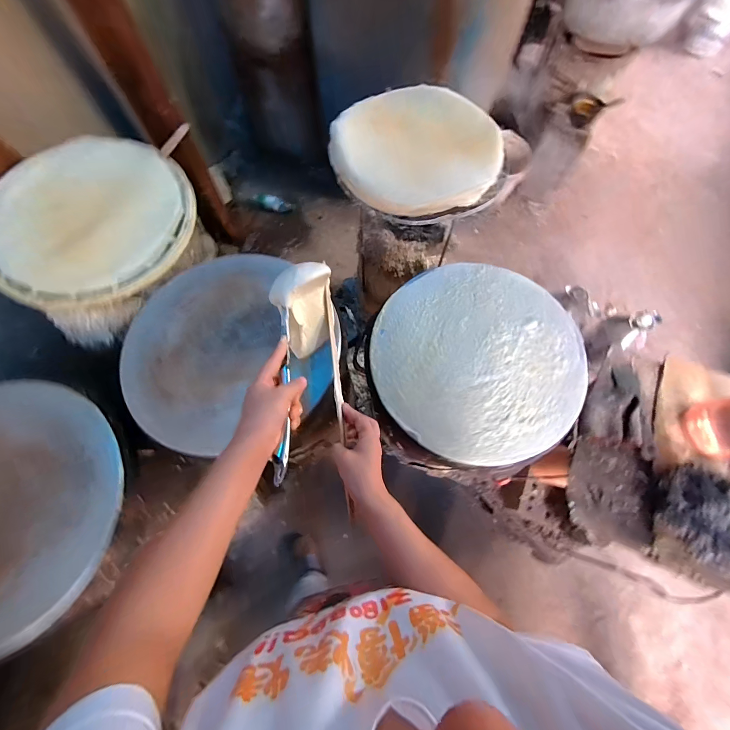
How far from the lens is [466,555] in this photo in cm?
121.9

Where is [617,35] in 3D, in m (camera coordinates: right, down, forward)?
(1.076, -1.408, 1.381)

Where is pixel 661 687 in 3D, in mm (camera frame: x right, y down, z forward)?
(1000, 1088, 1093)

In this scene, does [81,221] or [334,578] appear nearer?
[81,221]

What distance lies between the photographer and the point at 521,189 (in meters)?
1.784

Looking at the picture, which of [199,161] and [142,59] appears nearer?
[142,59]

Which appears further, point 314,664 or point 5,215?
point 5,215

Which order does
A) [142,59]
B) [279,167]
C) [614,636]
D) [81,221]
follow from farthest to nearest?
[279,167] > [614,636] > [142,59] > [81,221]

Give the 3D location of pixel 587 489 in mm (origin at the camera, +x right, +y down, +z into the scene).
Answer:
(428, 240, 623)

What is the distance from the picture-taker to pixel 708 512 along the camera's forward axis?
55.8 cm

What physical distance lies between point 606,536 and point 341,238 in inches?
62.26

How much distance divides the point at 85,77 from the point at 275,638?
1.581m

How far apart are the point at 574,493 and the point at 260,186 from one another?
1.943m

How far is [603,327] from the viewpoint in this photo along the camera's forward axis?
3.855 feet

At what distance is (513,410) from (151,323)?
649 millimetres

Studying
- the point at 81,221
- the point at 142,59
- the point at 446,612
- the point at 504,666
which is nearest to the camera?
the point at 504,666

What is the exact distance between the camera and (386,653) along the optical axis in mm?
271

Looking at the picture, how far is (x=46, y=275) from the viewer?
0.603m

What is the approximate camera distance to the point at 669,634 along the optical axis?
116.2cm

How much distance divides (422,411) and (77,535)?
0.557 m

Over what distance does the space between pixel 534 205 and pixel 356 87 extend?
1104 millimetres

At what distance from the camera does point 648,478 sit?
0.608 m

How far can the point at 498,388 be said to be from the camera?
21.92 inches
